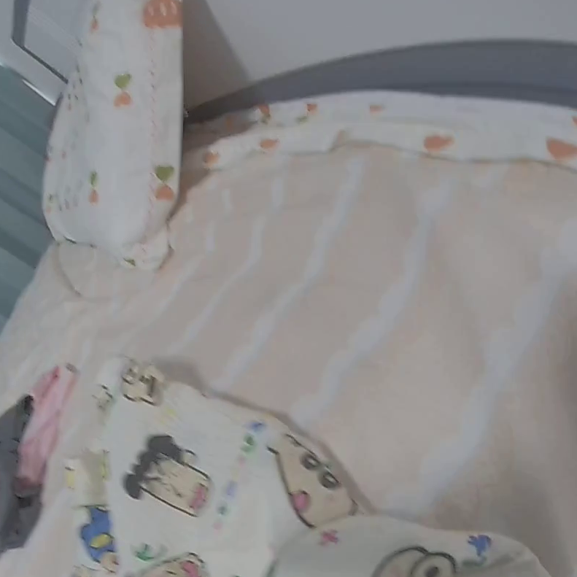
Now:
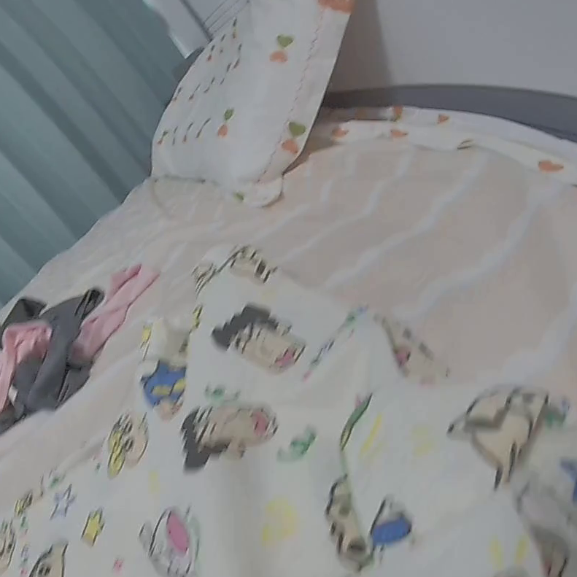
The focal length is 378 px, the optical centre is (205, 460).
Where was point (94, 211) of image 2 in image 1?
[16, 287]
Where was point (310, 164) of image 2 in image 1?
[190, 205]
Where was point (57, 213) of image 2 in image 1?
out of view
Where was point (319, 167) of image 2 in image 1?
[198, 207]
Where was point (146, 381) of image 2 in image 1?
[84, 531]
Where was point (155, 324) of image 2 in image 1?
[74, 468]
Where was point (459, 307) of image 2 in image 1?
[365, 387]
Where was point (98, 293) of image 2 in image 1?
[30, 401]
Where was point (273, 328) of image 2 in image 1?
[179, 459]
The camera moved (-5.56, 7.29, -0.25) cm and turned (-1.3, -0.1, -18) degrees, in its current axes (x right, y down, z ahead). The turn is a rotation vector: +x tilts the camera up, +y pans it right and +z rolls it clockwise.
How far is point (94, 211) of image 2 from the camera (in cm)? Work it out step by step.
Same point in image 1: (16, 287)
Lens distortion: too large to triangulate
Depth ≈ 119.3 cm
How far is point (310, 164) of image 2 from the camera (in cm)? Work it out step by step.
Same point in image 1: (190, 205)
Lens distortion: too large to triangulate
Depth ≈ 38.7 cm
